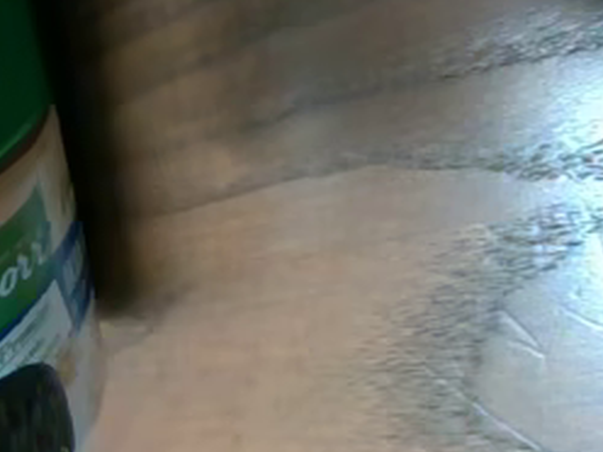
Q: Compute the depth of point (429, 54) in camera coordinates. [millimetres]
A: About 95 millimetres.
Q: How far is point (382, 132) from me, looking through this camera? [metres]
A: About 0.105 metres.
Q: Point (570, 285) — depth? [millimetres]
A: About 102 millimetres.
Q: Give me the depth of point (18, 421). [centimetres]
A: About 9.5 centimetres.
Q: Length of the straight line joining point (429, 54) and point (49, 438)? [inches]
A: About 2.5 inches.
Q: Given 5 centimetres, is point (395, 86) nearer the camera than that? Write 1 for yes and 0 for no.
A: 0
